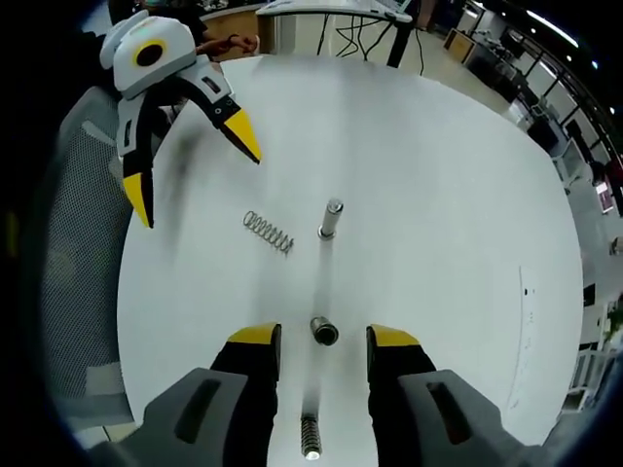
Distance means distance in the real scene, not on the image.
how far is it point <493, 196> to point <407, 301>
9.4in
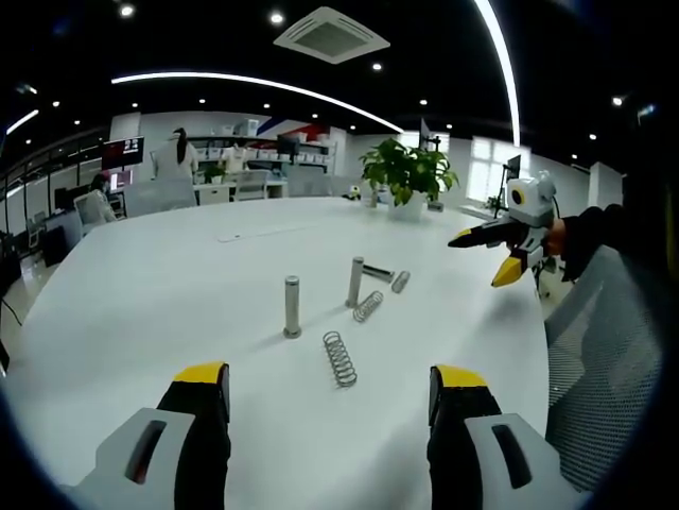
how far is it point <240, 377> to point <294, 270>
8.2in
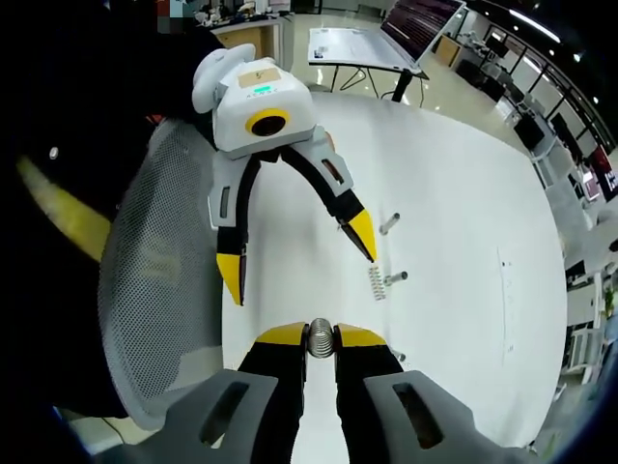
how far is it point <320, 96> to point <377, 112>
6.2in
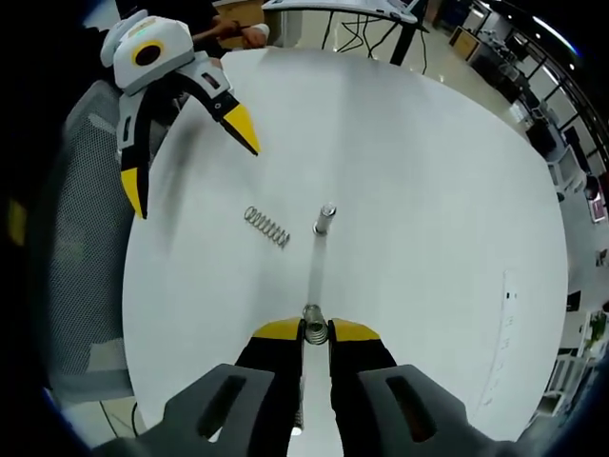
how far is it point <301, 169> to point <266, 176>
1.6in
